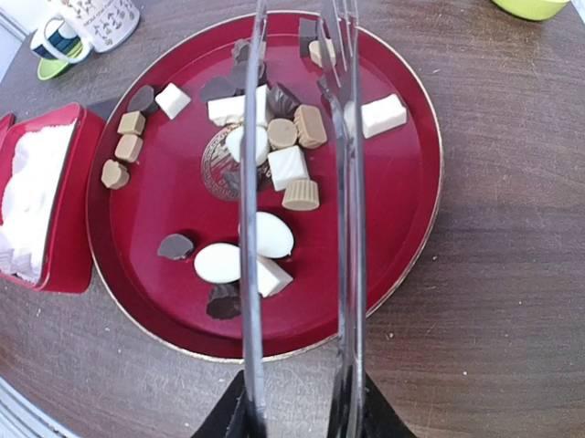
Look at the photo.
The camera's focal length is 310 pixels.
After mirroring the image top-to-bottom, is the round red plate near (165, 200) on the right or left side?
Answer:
Left.
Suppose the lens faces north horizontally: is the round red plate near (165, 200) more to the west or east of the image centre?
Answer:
West.
